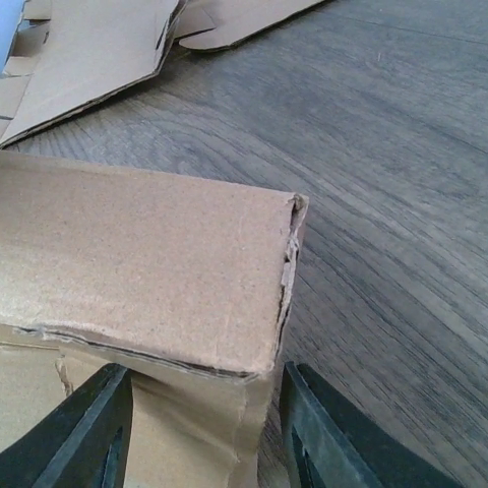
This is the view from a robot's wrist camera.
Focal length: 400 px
Q1. Does the ray from the fingers go within 0.05 meters of the box at [120, 264]?
A1. yes

Q2. How far forward of the tool tip is the box at [120, 264], along the tool axis? Answer in a sentence.
A2. In the gripper's forward direction, the gap from the tips to the box at [120, 264] measures 0.007 meters.

